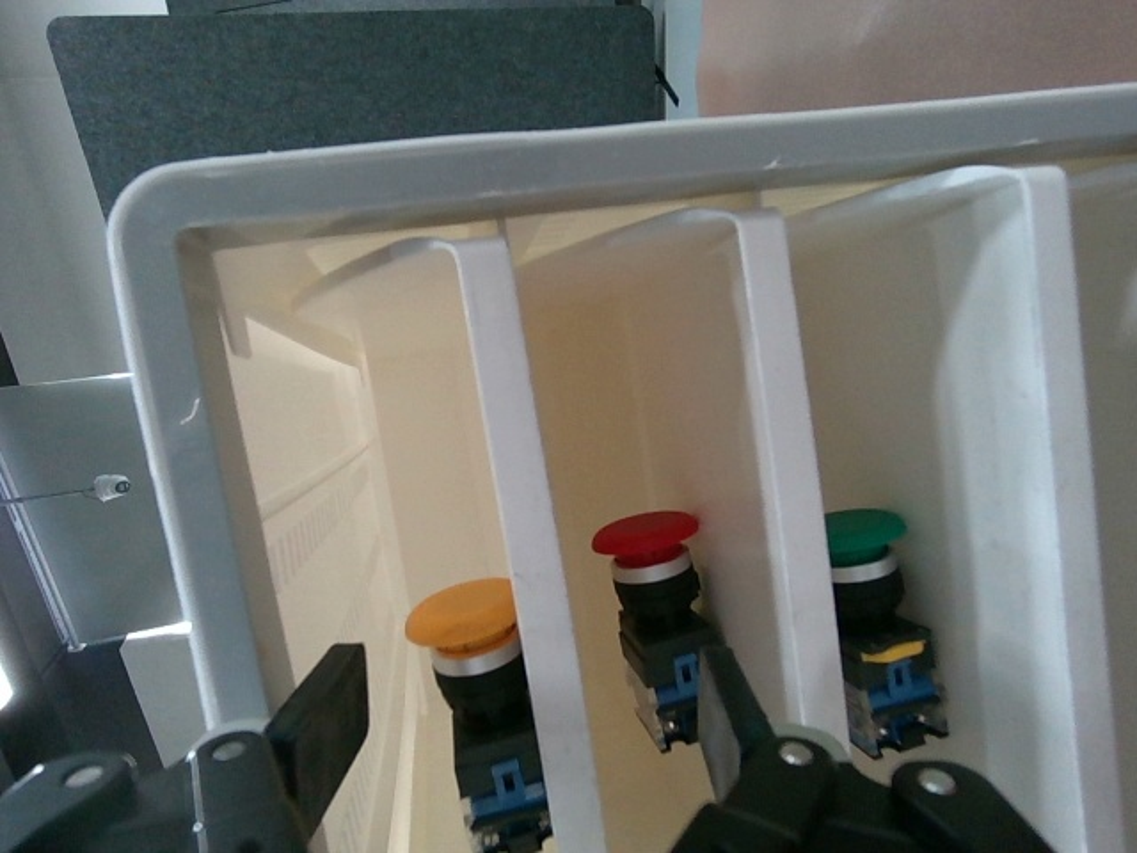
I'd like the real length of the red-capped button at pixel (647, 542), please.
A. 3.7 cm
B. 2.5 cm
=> A
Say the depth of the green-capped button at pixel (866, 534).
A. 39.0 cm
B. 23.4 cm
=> B
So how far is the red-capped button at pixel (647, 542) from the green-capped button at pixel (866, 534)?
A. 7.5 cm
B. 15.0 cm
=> A
